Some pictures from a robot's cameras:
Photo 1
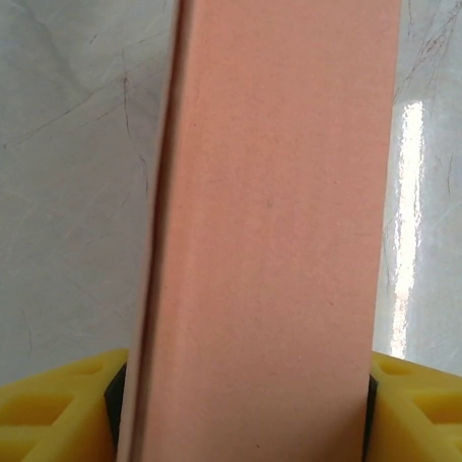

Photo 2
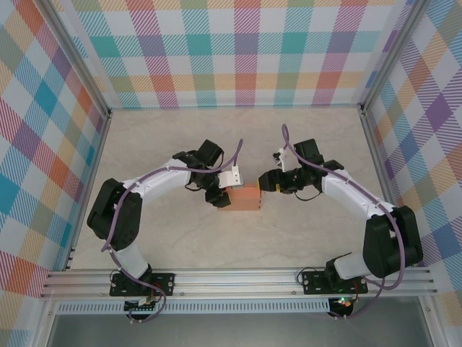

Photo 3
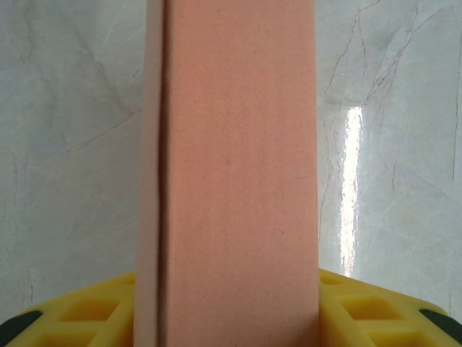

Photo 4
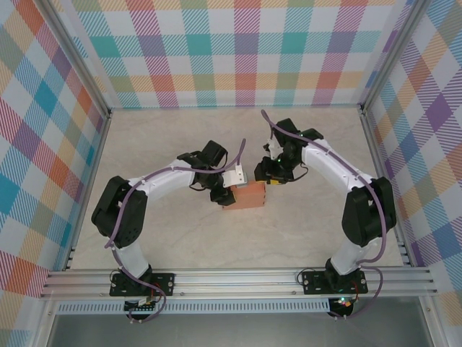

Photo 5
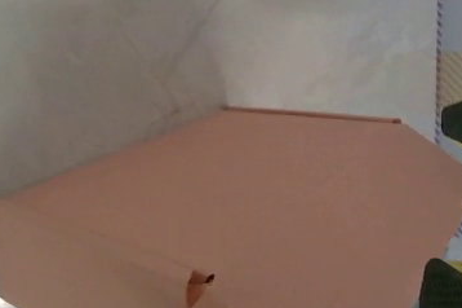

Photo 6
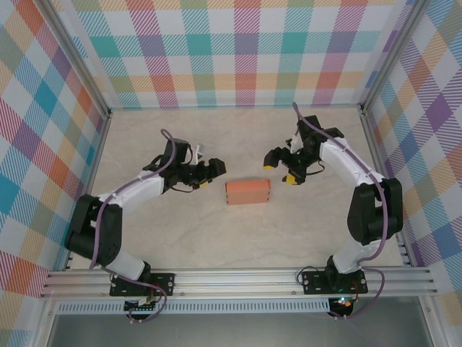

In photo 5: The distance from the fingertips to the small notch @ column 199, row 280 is 3.6 centimetres.
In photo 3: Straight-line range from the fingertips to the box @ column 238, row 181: 4.7 centimetres.
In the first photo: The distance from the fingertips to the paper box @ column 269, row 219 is 4.4 centimetres.
